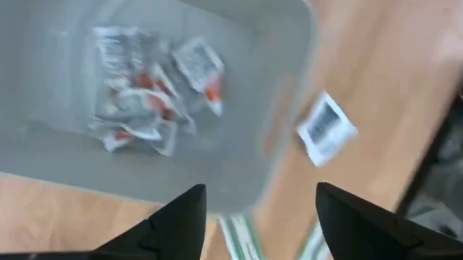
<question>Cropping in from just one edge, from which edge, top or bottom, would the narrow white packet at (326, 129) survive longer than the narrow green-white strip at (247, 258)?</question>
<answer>Bottom</answer>
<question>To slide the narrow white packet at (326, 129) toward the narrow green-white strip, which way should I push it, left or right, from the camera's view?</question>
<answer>Left</answer>
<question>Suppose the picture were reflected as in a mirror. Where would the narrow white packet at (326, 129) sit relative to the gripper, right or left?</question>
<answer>Left</answer>
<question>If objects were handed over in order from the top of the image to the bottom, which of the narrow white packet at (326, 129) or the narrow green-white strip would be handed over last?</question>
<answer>The narrow green-white strip</answer>
